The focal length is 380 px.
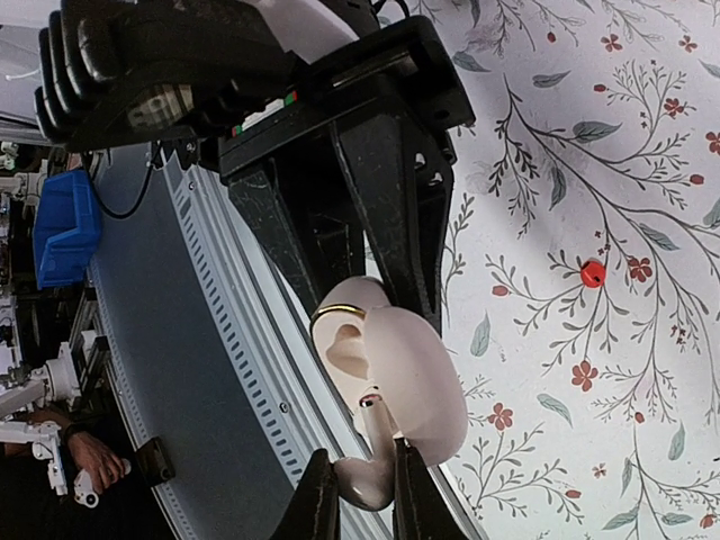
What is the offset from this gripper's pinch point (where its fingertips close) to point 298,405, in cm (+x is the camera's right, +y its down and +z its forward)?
(-5.9, 7.4, 24.1)

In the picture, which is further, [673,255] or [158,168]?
[158,168]

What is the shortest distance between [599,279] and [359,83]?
0.179 metres

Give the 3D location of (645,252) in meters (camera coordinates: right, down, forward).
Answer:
(0.167, -0.009, 0.183)

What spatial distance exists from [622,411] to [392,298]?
18.7cm

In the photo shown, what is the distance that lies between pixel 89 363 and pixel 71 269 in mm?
205

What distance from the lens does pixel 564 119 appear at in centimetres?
20.7

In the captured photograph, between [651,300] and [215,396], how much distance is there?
43.1cm

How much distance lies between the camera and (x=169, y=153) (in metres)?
0.465

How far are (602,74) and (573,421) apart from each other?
0.222m

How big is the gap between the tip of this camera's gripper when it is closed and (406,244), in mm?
62

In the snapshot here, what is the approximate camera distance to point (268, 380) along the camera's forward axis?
355 millimetres

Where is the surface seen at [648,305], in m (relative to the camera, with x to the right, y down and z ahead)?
(0.170, 0.022, 0.182)

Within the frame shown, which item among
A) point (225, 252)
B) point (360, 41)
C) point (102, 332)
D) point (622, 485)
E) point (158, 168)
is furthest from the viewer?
point (102, 332)

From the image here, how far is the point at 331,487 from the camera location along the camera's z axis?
74 millimetres

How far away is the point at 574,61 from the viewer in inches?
7.83

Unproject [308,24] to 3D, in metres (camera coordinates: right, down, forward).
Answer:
(-0.015, -0.069, 0.094)

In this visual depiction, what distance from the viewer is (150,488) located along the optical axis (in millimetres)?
592

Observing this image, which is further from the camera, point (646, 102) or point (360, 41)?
point (646, 102)

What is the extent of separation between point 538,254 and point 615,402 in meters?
0.107

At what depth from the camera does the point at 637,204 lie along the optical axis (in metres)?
0.185

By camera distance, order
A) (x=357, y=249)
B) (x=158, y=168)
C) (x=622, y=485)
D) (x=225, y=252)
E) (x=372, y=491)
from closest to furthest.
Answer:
1. (x=372, y=491)
2. (x=357, y=249)
3. (x=622, y=485)
4. (x=225, y=252)
5. (x=158, y=168)

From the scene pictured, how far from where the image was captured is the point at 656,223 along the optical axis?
0.178 m

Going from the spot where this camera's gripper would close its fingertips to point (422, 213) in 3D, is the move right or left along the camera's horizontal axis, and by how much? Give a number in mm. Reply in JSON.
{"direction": "right", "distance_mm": 22}

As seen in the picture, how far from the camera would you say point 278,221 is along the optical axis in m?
0.122

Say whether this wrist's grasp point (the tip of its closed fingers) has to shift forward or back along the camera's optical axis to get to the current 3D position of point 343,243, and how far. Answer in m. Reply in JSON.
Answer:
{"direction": "forward", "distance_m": 0.062}

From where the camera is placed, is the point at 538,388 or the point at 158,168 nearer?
the point at 538,388
